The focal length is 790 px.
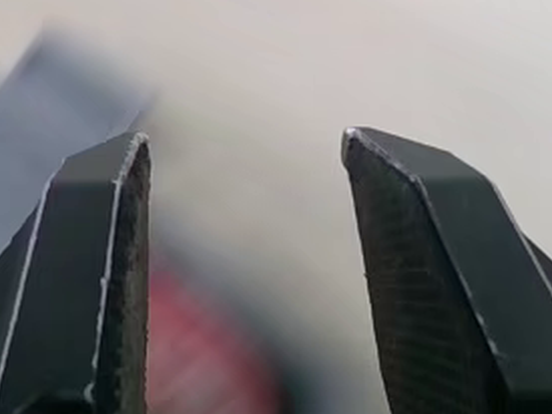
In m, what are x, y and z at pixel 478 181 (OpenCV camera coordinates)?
(0.019, -0.003, 0.078)

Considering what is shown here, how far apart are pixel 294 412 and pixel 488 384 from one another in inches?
3.40

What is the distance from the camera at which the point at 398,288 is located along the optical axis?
82mm

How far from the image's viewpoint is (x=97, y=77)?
8.05 inches

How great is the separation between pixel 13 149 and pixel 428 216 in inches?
5.09

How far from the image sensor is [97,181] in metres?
0.076

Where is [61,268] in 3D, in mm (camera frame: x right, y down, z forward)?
(-18, 5, 67)

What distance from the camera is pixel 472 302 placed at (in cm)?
6.7

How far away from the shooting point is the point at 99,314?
0.063 metres

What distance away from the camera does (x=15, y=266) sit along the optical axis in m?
0.067

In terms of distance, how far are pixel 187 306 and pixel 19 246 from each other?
8.9cm

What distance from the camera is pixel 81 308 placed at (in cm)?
6.3

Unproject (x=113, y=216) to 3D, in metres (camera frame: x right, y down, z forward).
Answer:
(-0.015, 0.001, 0.072)

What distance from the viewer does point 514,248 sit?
0.072 metres

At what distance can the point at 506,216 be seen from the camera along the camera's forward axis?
0.075 meters
